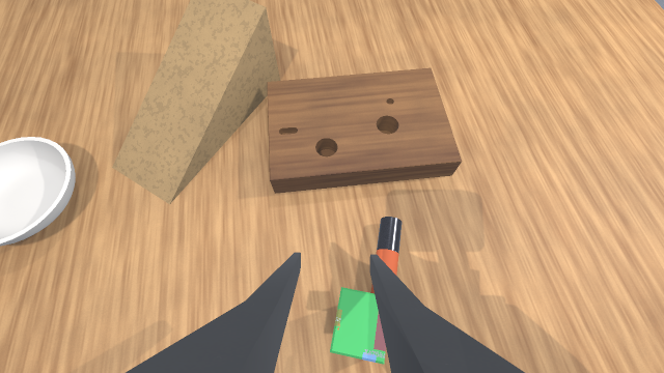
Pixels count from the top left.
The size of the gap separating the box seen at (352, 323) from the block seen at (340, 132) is 81 millimetres.
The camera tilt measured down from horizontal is 64 deg.
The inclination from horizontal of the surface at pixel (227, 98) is 89 deg.
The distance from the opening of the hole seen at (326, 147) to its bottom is 15 millimetres.
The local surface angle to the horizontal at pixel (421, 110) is 0 deg.
